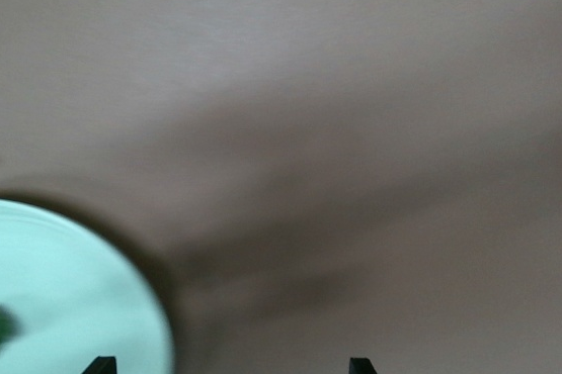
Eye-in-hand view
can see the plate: 1
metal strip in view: 0
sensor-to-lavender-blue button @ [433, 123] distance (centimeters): No lavender-blue button in view
